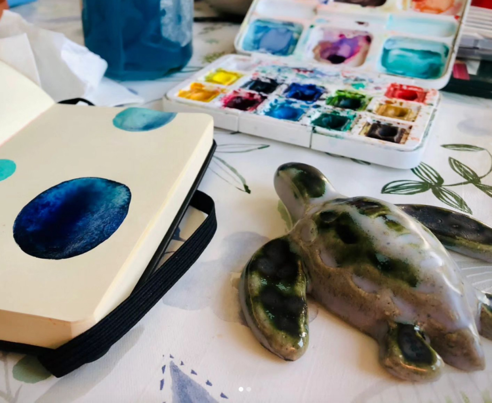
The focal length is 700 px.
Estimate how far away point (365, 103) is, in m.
0.357
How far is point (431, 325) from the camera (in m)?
0.225
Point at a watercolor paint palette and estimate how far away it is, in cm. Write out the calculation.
Pixel: (313, 107)
Edges: (171, 90), (429, 127)
Size in pixels = √((429 − 171)² + (127 − 90)²) = 261 px
True size ≈ 13.1 cm
Depth = focal length × true size / size in pixels = 700 × 13.1 / 261 = 35.1 cm
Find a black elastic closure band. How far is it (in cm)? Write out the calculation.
Pixel: (135, 301)
Edges: (57, 376), (215, 220)
Size in pixels = √((215 − 57)² + (376 − 220)²) = 222 px
True size ≈ 7.4 cm
Depth = focal length × true size / size in pixels = 700 × 7.4 / 222 = 23.3 cm
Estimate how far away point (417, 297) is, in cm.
22.5
